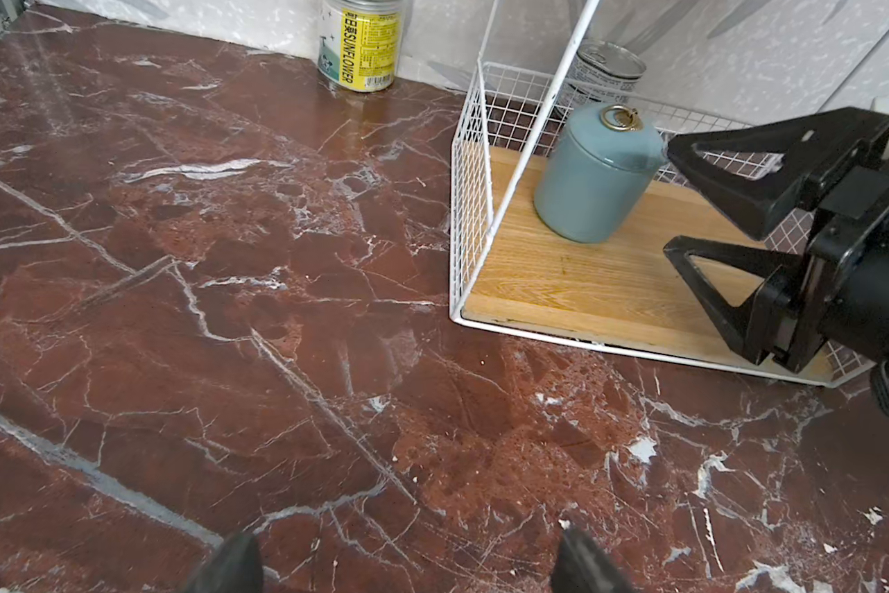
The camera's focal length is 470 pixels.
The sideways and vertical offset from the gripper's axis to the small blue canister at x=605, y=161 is 13.9 cm right and 1.7 cm up.
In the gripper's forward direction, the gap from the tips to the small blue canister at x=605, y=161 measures 26.5 cm.
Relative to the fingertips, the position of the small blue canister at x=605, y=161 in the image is higher.
